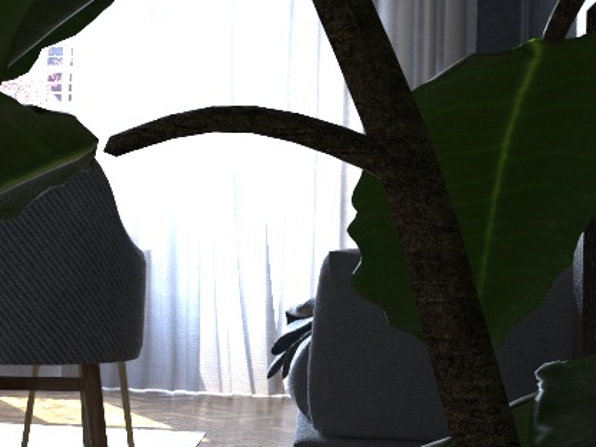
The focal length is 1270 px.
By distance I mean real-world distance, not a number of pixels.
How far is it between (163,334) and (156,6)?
4.89 ft

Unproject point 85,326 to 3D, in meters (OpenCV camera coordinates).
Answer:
(-0.40, 0.19, 2.38)

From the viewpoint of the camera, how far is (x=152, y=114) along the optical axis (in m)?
5.70

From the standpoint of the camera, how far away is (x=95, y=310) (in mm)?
2398

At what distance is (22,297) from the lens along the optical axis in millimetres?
2301

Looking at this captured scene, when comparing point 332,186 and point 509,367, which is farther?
point 332,186

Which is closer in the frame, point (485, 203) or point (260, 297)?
point (485, 203)

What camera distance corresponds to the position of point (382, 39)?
1.07 ft

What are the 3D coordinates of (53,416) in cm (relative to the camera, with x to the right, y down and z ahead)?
(-88, 69, 455)

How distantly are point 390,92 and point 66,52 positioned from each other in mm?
6012

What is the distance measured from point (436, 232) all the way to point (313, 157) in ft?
17.8

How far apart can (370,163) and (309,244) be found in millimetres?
5395

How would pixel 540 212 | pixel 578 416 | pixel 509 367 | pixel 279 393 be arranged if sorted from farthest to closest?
pixel 279 393
pixel 509 367
pixel 540 212
pixel 578 416

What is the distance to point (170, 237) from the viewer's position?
5.67 m

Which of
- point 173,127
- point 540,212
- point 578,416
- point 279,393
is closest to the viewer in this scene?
point 578,416

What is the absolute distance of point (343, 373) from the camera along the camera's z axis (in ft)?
8.10

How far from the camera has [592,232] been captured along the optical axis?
2.30 metres

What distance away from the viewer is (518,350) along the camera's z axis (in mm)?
2422

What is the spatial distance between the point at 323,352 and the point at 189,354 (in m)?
3.19

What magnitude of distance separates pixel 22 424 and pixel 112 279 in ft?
6.50

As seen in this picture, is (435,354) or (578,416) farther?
(435,354)

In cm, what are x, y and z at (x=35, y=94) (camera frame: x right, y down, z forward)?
(-129, -63, 616)

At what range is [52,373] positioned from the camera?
5.87 meters
